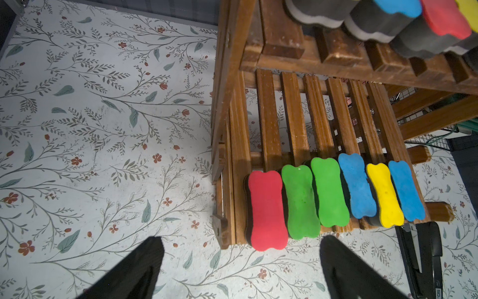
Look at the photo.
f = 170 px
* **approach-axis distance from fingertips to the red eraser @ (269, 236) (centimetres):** 4.1
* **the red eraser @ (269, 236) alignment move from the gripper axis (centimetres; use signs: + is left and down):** -2.8, 4.7
